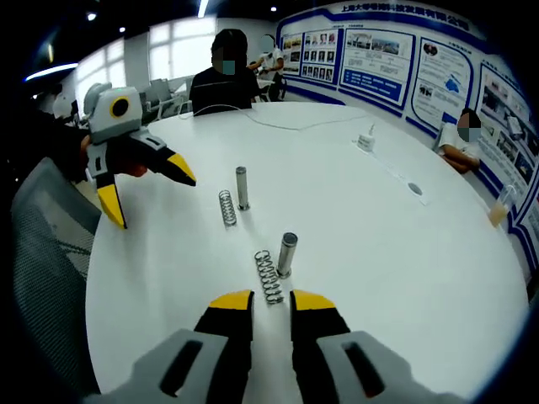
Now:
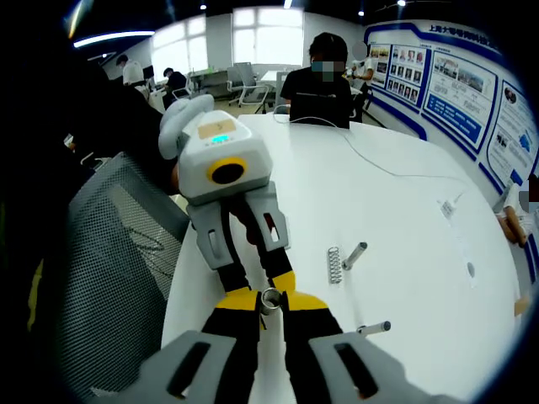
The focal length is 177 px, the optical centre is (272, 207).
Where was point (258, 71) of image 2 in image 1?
[175, 86]
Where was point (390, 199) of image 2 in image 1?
[292, 146]
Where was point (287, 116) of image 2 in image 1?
[191, 113]
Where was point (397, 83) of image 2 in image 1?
[311, 67]
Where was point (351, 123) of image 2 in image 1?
[254, 103]
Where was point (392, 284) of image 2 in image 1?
[308, 213]
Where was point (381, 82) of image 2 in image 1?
[296, 71]
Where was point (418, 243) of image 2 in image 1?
[334, 173]
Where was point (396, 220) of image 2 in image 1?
[301, 160]
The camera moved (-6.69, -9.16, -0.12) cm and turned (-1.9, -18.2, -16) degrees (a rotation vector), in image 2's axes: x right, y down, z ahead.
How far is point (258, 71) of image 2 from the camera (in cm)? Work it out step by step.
In image 1: (175, 86)
Lens distortion: too large to triangulate
Depth ≈ 334.6 cm
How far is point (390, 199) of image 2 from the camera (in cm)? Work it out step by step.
In image 1: (292, 146)
Lens distortion: too large to triangulate
Depth ≈ 32.4 cm
